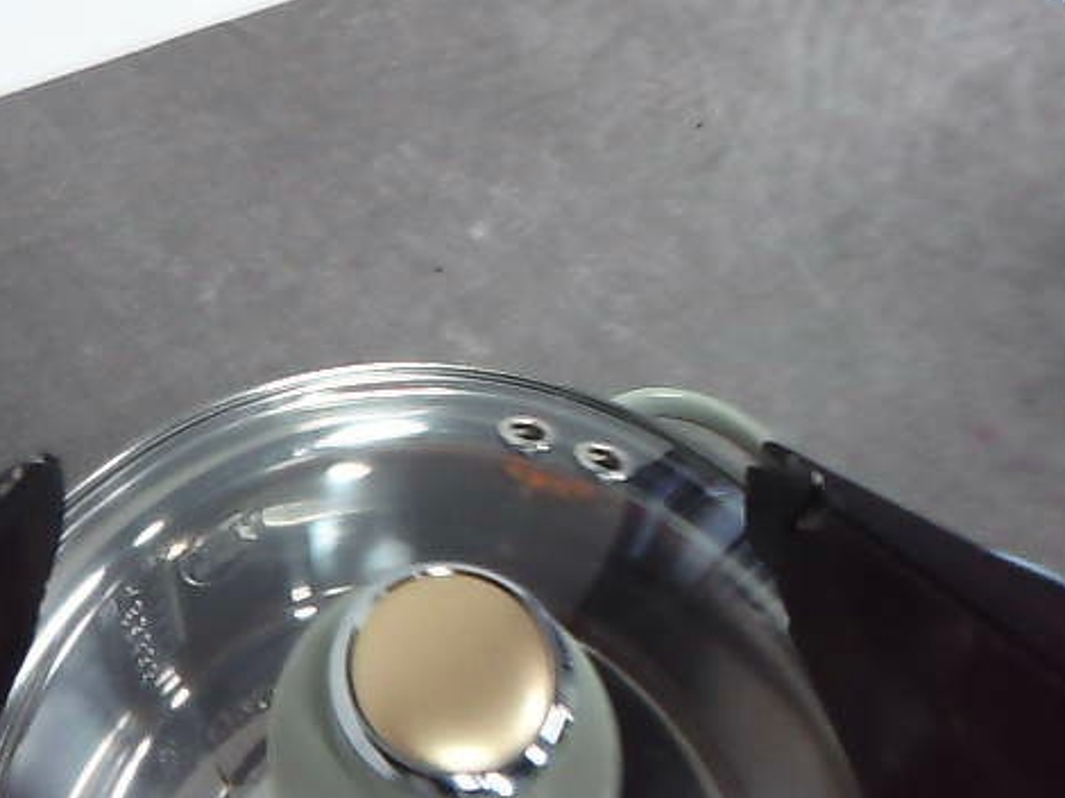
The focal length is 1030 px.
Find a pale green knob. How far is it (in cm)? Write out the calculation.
Position in the image: (449, 678)
Edges: (277, 690), (603, 690)
Apparent span = 603 - 277 = 326 px
Real span ≈ 6.8 cm
Distance = focal length * real span / apparent span = 1030 * 6.8 / 326 = 21.5 cm
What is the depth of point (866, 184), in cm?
62.9
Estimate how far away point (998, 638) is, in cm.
8.6
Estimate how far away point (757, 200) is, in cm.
61.5
